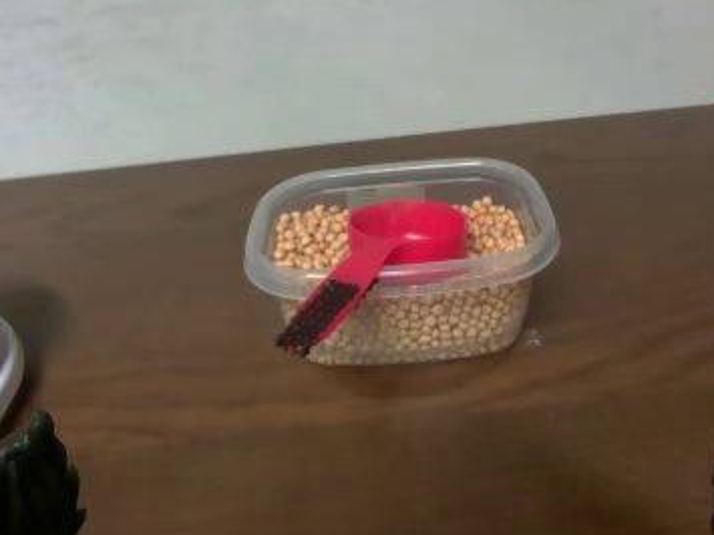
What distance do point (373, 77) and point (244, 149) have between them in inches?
5.45

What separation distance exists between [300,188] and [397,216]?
6.2 centimetres

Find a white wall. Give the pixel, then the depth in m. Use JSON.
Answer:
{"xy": [342, 3], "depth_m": 0.543}

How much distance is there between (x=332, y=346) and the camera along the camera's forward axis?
34.5 cm

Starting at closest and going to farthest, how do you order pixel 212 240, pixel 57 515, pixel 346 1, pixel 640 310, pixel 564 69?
1. pixel 57 515
2. pixel 640 310
3. pixel 212 240
4. pixel 346 1
5. pixel 564 69

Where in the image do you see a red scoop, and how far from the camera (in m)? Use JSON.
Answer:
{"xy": [379, 258], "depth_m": 0.304}

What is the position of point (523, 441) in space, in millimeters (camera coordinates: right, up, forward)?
(78, -80, 303)

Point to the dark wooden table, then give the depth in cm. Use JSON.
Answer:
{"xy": [706, 284], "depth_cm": 38.1}

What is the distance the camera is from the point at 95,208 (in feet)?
1.82

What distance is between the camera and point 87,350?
0.40 m

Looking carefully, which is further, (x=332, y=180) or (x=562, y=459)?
(x=332, y=180)

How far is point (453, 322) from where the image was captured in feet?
1.07

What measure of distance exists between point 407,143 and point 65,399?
1.189ft

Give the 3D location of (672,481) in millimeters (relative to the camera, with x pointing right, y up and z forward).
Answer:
(134, -91, 275)

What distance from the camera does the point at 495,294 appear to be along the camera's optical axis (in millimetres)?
318

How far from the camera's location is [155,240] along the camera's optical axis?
49.7cm

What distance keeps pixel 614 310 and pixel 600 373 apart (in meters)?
0.05

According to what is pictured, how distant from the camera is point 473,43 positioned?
56.4 centimetres

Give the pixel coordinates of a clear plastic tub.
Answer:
(515, 284)

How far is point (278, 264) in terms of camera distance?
1.103ft

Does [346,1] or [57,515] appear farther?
[346,1]
